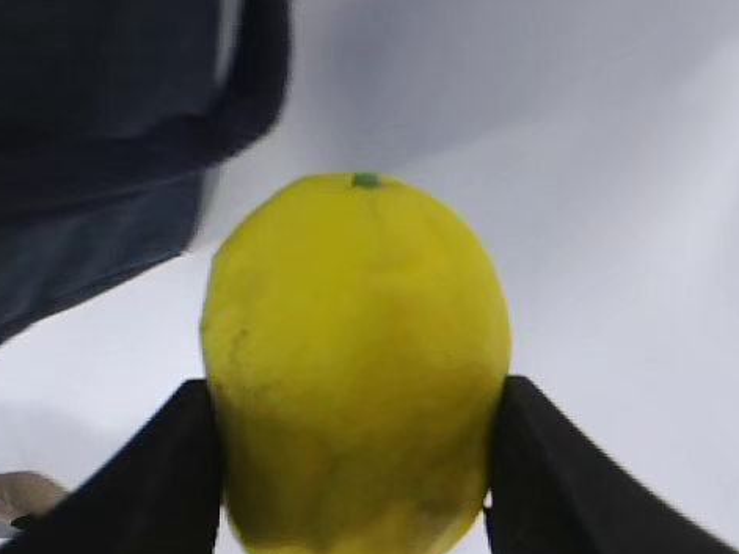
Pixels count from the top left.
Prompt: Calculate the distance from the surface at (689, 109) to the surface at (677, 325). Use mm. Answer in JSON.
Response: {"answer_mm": 56}

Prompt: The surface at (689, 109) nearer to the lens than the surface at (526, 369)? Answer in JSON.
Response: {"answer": true}

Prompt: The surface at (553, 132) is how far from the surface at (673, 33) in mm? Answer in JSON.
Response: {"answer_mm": 38}

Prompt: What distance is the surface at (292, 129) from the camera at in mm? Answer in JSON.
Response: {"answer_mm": 252}

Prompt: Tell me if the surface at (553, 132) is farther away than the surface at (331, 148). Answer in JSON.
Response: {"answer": false}

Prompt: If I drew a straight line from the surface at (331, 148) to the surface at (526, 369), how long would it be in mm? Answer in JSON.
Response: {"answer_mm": 92}

